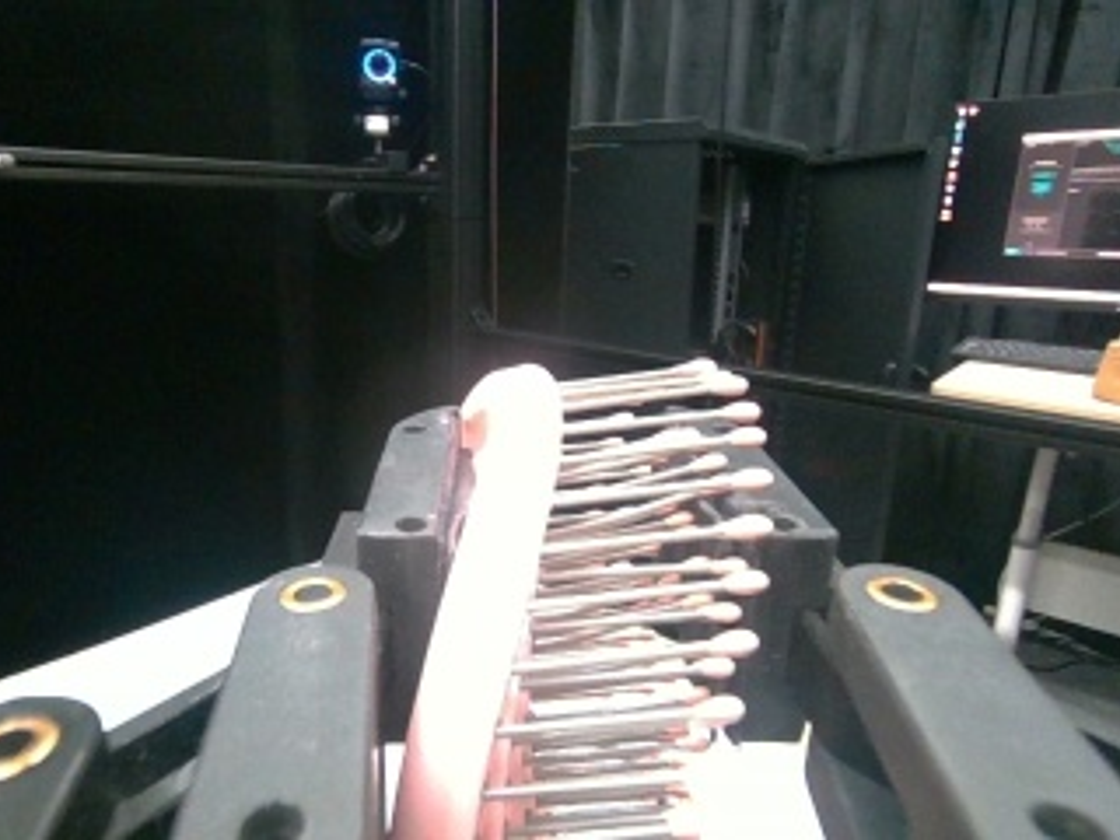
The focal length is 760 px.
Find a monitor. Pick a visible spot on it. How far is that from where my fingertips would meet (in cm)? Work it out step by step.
Where the fingertips would meet: pixel (554, 478), depth ≈ 11.2 cm
Monitor: pixel (1086, 215), depth ≈ 128.0 cm
Ahead = object depth - fingertip depth = 128.0 - 11.2 = 116.8 cm
Right of the fingertips ≈ 100.0 cm
Down from the fingertips ≈ -36.1 cm
Straight-line distance = sqrt(ahead^2 + right^2 + down^2) = sqrt(116.8^2 + 100.0^2 + (-36.1)^2) = 157.9 cm
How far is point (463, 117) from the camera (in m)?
1.392
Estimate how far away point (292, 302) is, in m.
1.346
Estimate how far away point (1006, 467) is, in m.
1.735
